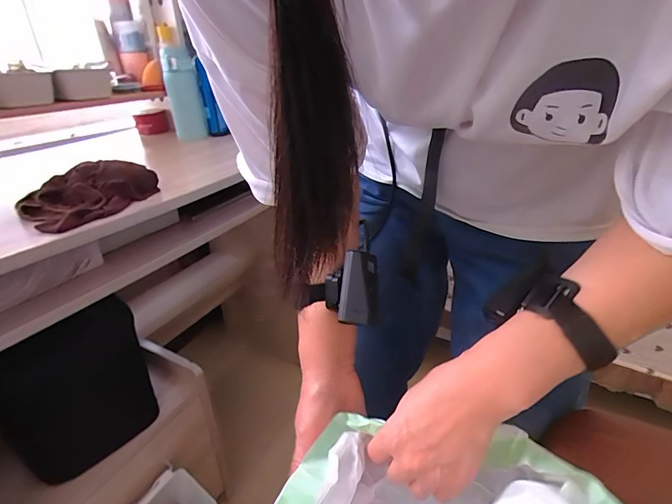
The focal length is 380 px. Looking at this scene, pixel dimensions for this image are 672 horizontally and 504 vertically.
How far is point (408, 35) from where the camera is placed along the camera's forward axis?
214mm

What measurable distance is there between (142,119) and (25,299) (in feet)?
2.173

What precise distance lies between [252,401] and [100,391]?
0.567 m

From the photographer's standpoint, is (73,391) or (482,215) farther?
(73,391)

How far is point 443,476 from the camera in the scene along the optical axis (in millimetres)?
288

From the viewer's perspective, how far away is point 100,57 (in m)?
0.860

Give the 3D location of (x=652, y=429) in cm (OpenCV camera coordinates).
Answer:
(66.2, 37.1, 79.8)

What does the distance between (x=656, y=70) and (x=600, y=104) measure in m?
0.051

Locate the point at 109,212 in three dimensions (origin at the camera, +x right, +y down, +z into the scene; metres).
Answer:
(-0.272, -0.047, 0.459)

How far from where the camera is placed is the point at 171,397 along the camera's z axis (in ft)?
2.178

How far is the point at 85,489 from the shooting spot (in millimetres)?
541

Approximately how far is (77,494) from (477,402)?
576 mm

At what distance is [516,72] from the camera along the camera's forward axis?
0.230 m

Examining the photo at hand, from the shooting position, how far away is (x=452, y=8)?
7.99 inches

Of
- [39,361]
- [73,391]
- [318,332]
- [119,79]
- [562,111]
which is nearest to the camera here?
[562,111]

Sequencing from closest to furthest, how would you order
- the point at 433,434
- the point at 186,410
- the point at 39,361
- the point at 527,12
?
the point at 527,12
the point at 433,434
the point at 39,361
the point at 186,410

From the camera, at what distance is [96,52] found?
86.0 cm

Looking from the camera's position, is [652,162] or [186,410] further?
[186,410]

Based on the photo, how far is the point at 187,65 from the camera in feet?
2.802

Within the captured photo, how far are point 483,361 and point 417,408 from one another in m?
0.063

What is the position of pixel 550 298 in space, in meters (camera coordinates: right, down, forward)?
(0.163, 0.036, 0.289)

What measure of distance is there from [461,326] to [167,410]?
0.505 meters

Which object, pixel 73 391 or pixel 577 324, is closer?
pixel 577 324
